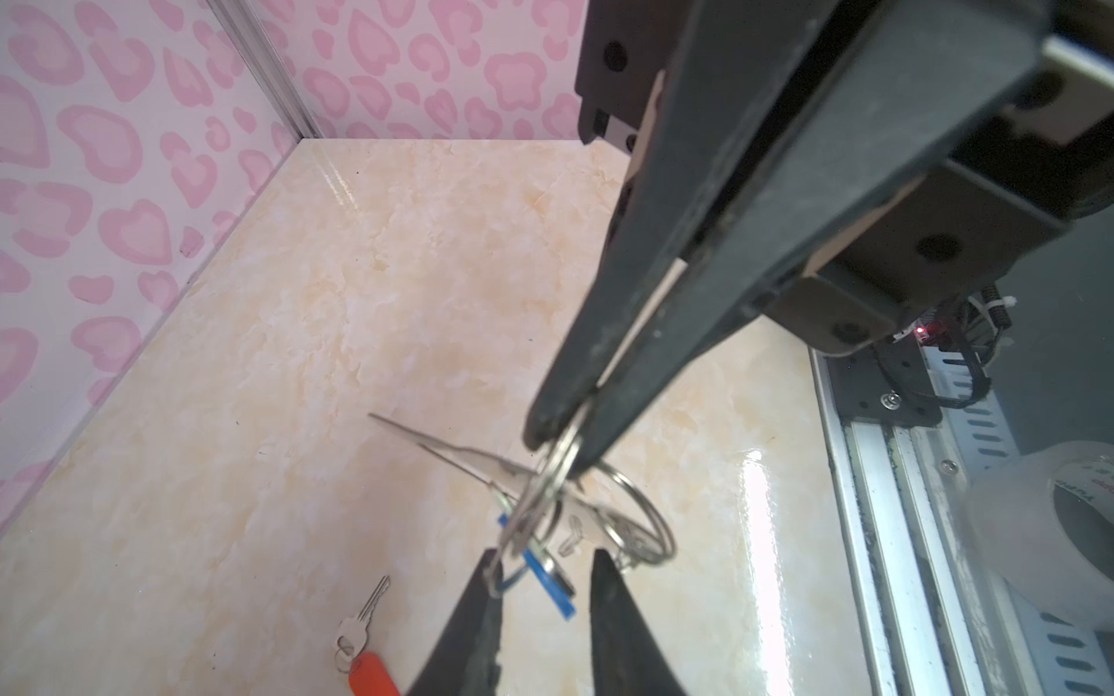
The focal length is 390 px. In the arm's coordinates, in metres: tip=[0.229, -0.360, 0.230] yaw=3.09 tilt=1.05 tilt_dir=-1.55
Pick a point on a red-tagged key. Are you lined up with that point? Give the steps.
Red-tagged key: at (367, 669)
Going straight down, the gripper lands at: (538, 573)
Gap right in the image ≈ -0.147 m
Gap up in the image ≈ -0.036 m
Image right, in the arm's axes = (cos(yaw), sin(yaw)) = (cos(3.09), sin(3.09)) = (-0.999, 0.052)
Image up, in the arm's axes = (-sin(yaw), cos(yaw)) = (-0.052, -0.999)
Move = gap right · image right + gap up · image up = -0.147 · (-0.999, 0.052) + (-0.036) · (-0.052, -0.999) = (0.149, 0.028) m
Goal = tip + move = (0.229, -0.360) + (0.149, 0.028) = (0.378, -0.332) m
Distance to move = √(0.149² + 0.028²) = 0.152 m
Lined up (within 0.02 m)? 0.152 ≥ 0.02, so no
